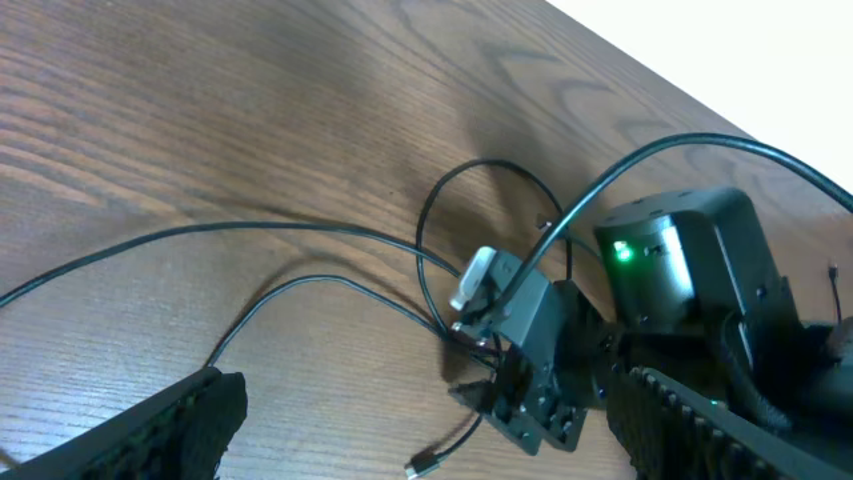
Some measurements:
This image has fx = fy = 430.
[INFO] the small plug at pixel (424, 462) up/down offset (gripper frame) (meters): down by 0.249
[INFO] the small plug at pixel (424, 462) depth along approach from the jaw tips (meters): 0.168
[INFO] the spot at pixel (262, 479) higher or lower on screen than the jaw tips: lower
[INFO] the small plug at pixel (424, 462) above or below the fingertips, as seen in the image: below
